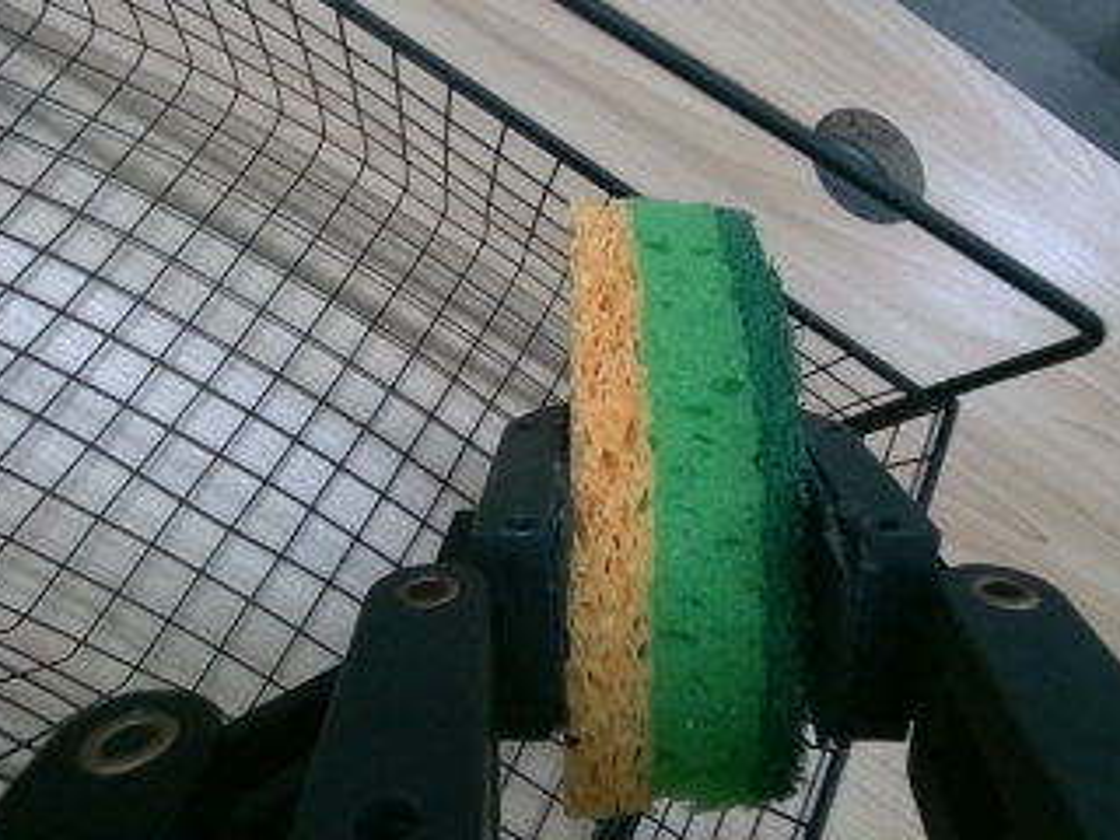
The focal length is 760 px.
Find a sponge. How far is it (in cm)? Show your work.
Position in the image: (687, 432)
Edge pixels: (575, 506), (799, 509)
Span in the image = sqrt((799 - 575)^2 + (509 - 506)^2) = 224 px
True span: about 2.4 cm
Distance from the camera = focal length * true span / span in the image = 760 * 2.4 / 224 = 8.1 cm
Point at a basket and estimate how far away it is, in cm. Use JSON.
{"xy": [218, 306], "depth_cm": 20.0}
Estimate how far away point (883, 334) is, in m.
0.26
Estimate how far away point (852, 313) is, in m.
0.26
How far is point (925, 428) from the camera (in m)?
0.26
